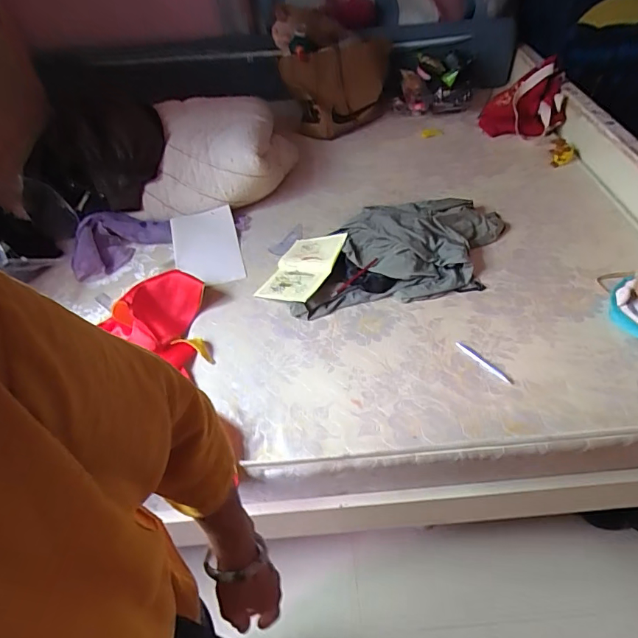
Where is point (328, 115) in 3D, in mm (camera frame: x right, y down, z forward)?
(32, -655, 1465)

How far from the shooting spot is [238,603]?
1.627 ft

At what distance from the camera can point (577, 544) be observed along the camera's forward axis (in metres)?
1.18

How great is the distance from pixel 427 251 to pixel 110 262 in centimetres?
82.9

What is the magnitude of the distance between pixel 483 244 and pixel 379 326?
0.38m

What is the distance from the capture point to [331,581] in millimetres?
1020

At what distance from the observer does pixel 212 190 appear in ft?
4.16

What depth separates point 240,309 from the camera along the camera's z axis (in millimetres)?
1108

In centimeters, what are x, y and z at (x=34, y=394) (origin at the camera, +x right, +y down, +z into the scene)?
(-13.5, 3.6, 21.6)

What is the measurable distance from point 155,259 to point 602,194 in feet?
4.01

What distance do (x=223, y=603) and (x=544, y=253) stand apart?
42.21 inches

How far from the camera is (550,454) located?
837mm

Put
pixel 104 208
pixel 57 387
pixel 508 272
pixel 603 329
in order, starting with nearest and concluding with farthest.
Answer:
pixel 57 387
pixel 603 329
pixel 508 272
pixel 104 208

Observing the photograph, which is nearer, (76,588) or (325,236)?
(76,588)

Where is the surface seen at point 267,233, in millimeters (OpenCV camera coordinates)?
(-149, -243, 1303)

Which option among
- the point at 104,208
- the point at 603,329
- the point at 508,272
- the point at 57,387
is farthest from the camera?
the point at 104,208

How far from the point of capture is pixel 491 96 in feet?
5.13

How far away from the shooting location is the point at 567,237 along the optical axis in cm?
119.9

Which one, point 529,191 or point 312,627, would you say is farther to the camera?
point 529,191

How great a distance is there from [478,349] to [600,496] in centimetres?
37.5

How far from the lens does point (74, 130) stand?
1.22m

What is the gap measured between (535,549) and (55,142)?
5.423 ft
